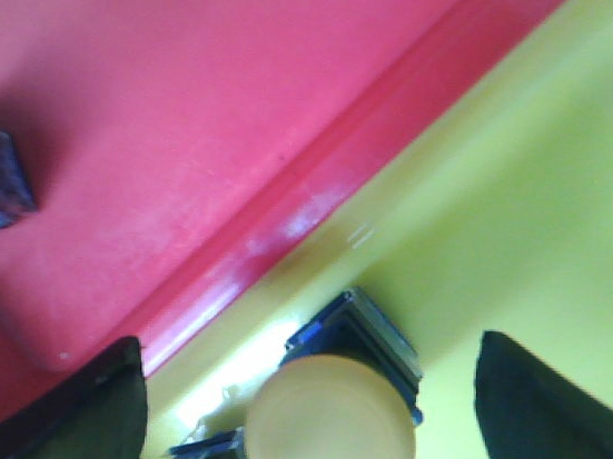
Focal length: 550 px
Between the yellow button near (330, 431) and the yellow tray near (536, 173), the greater distance from the camera belongs to the yellow tray.
From the yellow button near (330, 431) to the red tray near (159, 107) it is 131 mm.
Checking the surface at (320, 160) against the surface at (522, 386), the farther from the camera turns out to be the surface at (320, 160).
